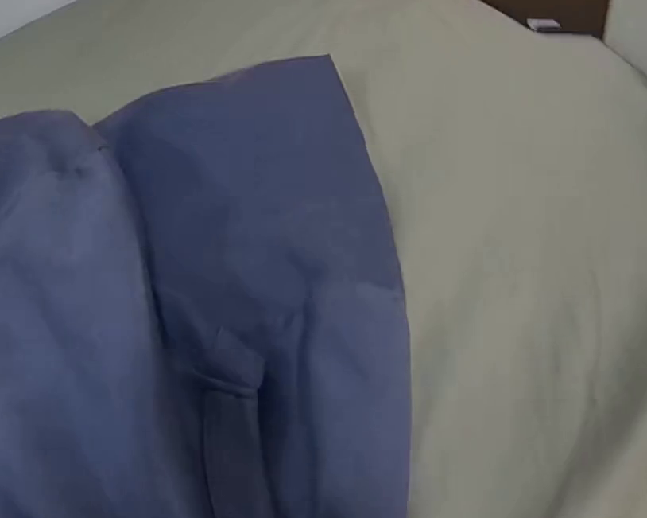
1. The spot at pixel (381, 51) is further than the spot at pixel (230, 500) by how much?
196 mm
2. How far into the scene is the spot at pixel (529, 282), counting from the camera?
164 mm
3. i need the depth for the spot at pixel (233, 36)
374 mm
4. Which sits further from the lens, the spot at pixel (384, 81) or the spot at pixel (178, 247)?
the spot at pixel (384, 81)
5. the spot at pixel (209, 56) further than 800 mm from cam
no
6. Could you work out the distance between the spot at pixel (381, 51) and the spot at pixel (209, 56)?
139 mm
